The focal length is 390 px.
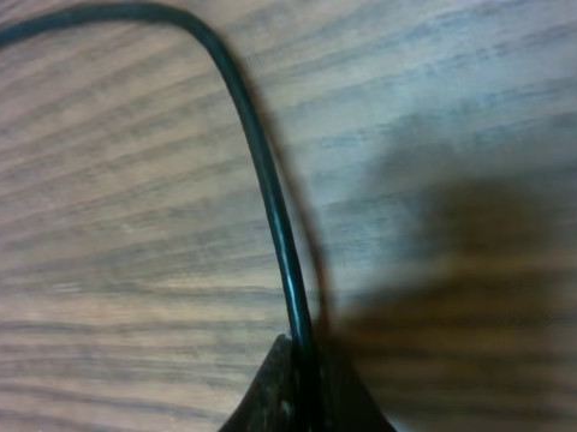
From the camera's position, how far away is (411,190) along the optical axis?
8.9cm

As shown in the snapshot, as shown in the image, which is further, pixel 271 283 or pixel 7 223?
pixel 7 223

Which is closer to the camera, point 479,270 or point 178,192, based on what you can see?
point 479,270

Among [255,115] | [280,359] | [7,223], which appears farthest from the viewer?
[7,223]

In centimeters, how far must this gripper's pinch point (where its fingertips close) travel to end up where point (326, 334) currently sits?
0.6

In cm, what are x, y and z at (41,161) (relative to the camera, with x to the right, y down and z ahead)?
(-7.7, -1.7, 12.8)

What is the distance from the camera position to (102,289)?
0.12 metres

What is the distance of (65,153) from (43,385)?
7.6 centimetres

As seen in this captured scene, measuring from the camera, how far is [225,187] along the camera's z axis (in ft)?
0.35

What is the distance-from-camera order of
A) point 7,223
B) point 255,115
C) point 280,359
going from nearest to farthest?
point 280,359 < point 255,115 < point 7,223

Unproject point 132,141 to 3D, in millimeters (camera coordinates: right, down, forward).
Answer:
(-44, -22, 115)

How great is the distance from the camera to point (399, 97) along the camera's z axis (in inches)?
3.51

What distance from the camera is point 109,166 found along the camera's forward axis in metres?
0.12

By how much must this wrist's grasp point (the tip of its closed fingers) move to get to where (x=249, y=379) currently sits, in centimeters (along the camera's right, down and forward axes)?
(-1.8, 1.0, 1.2)

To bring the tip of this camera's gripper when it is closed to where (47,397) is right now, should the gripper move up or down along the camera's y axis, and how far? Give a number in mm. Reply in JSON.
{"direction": "down", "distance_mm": 25}

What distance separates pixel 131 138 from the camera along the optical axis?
0.12 metres

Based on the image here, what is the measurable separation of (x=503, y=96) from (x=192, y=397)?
0.367 feet

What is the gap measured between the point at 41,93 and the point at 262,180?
0.08m

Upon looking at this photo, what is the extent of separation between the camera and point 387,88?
0.09m

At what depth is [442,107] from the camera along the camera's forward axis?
8.6 centimetres

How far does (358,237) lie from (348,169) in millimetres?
17

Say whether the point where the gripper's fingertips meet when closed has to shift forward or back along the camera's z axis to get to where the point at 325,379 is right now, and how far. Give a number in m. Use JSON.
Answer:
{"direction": "back", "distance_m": 0.023}

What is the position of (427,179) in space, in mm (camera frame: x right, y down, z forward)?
(32, -8, 88)

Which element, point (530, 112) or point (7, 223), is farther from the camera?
point (7, 223)

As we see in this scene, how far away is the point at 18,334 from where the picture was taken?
13.5 cm

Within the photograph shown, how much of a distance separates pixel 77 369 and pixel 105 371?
0.01 m

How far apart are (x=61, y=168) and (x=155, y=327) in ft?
0.19
